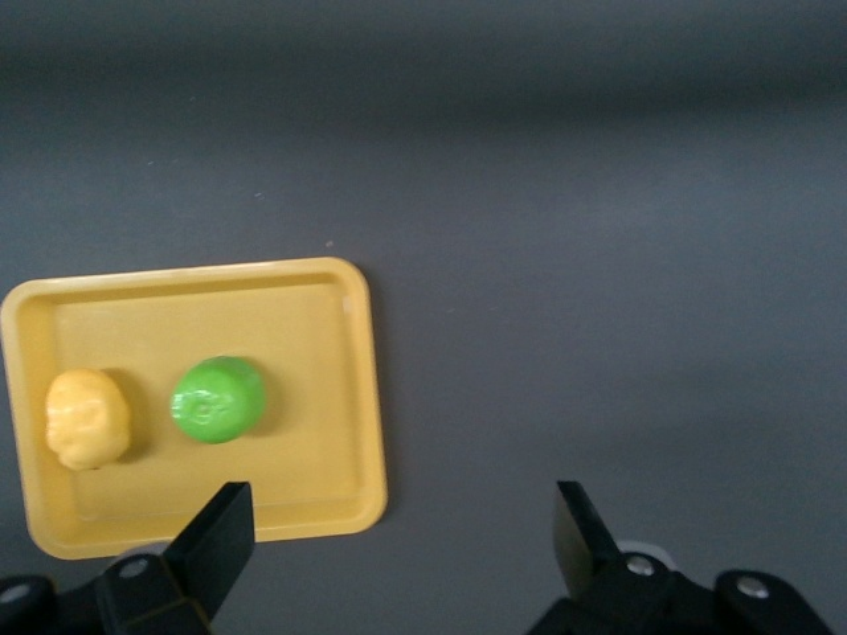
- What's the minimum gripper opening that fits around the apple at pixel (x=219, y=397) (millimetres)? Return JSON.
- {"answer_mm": 81}
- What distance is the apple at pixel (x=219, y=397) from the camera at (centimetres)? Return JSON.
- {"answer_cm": 43.3}
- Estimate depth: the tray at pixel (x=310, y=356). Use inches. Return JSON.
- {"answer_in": 19.7}
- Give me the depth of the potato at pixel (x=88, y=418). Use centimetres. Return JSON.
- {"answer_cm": 44.0}
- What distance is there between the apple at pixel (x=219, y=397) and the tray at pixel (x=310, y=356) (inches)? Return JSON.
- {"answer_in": 3.8}
